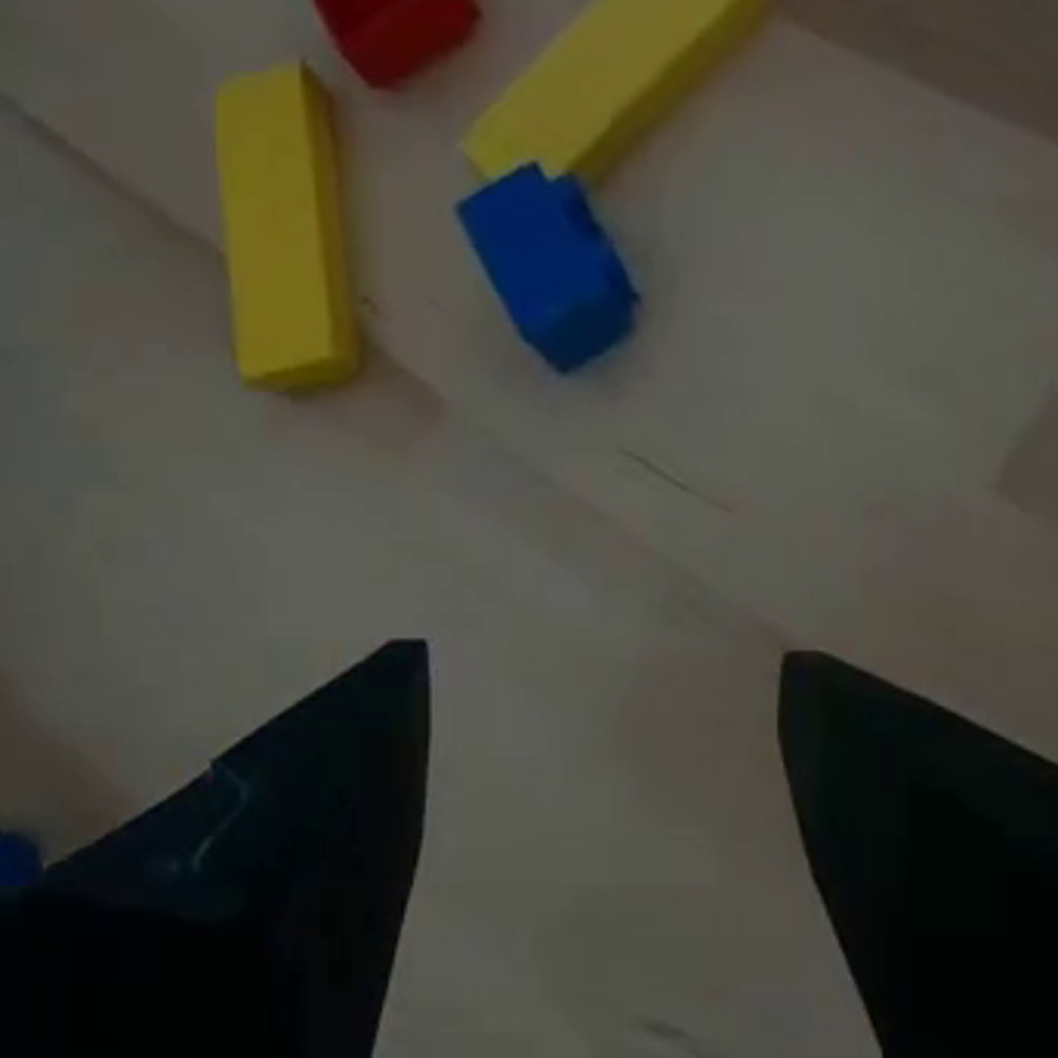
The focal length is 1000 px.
- Does the blue block at (544,257) measure wider than 2 inches across? (Y/N)
= N.
- What is the direct line distance between the blue block at (544,257) and the red block at (384,4)? Use inches. Digits only.
= 3.1
